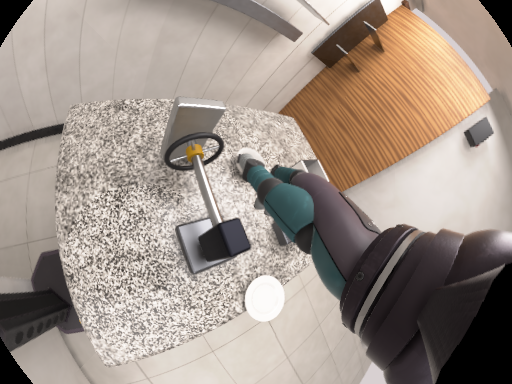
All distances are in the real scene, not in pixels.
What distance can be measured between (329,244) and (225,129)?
0.791m

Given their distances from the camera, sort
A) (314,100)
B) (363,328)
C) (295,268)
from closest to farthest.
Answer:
(363,328)
(295,268)
(314,100)

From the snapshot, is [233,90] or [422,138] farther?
[233,90]

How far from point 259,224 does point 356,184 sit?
156.2 cm

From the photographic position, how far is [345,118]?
5.486 ft

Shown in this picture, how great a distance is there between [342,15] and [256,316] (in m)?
2.294

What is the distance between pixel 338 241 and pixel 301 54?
2014mm

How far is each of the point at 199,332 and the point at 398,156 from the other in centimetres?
197.2

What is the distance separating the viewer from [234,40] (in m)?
1.063

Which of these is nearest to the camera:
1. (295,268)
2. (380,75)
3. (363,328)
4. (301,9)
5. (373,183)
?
(363,328)

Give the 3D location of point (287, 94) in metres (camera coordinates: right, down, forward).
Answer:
(0.405, -1.253, 2.018)

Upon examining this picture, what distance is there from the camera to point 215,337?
3.444 feet

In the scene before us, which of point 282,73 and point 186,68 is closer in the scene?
point 186,68

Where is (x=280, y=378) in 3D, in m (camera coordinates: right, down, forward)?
(0.250, 1.900, 1.071)

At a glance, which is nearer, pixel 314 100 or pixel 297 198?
pixel 297 198

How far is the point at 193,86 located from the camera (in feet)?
4.531

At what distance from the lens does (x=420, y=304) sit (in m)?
0.027

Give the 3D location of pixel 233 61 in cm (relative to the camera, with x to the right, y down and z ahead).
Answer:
(-20.2, -116.9, 128.0)

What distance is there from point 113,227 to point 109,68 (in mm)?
1288

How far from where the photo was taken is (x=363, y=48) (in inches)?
49.03

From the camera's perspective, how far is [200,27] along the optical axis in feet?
2.760

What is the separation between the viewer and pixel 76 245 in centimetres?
28.3

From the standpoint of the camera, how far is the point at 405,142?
4.055ft
